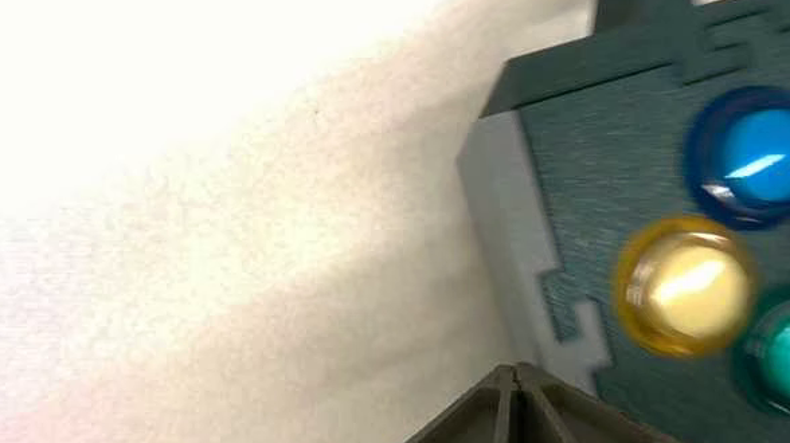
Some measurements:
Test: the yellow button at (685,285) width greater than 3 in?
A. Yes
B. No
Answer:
B
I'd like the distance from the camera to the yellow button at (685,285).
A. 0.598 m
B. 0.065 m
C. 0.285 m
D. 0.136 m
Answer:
D
